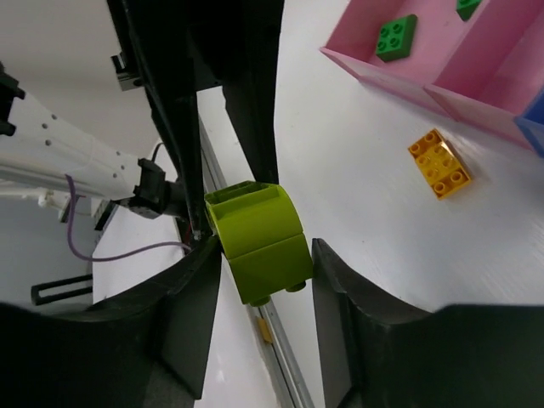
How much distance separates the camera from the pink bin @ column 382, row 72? Roughly 0.298 m
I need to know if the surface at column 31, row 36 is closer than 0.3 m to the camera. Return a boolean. False
